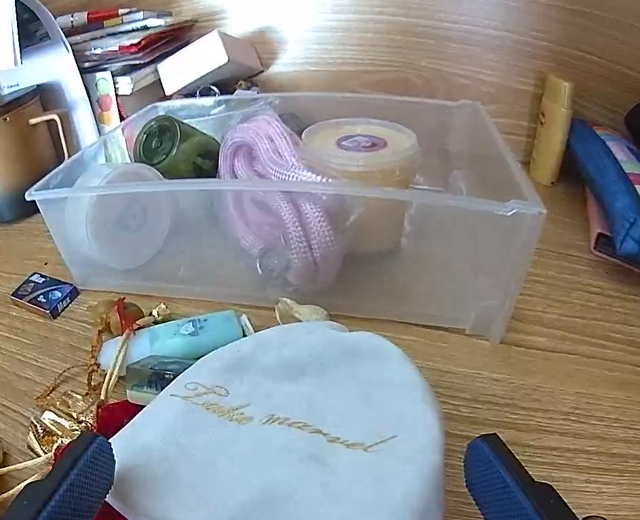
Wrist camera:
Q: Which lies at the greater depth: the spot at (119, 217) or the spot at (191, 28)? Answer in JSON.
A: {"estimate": "spot at (191, 28)"}
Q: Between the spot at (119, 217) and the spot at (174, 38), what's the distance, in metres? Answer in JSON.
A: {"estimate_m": 0.264}
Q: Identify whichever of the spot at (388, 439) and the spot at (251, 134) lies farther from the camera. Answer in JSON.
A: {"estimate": "spot at (251, 134)"}
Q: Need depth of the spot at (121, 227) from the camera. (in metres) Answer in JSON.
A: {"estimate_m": 0.195}
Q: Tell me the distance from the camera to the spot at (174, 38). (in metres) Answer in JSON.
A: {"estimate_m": 0.357}
